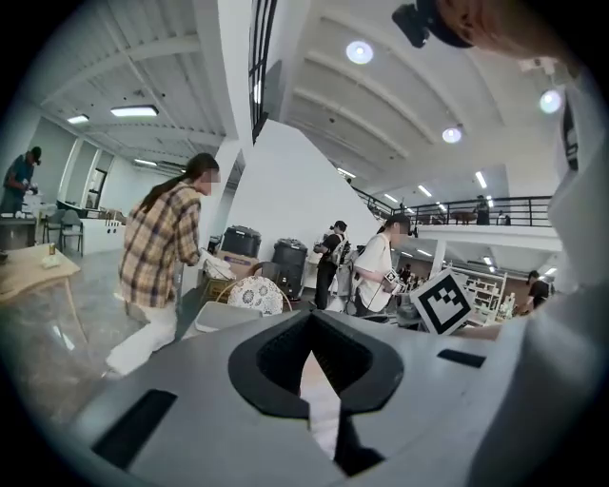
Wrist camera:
### Which of these is closer to the viewer: the spot at column 415, row 146 or the spot at column 235, row 224?
the spot at column 235, row 224

### The spot at column 235, row 118 or the spot at column 299, row 294, farther from camera?
the spot at column 299, row 294

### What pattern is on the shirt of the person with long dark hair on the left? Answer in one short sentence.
The shirt has a plaid pattern.

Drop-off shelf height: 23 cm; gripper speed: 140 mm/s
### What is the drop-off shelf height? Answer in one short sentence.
The drop-off shelf height is 23 cm.

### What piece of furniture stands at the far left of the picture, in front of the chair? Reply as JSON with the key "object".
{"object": "table"}

### Depth to the spot at column 224, row 314, please.
0.61 m

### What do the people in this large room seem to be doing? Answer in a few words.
Working with equipment in a workshop

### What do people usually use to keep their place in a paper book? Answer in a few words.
A bookmark

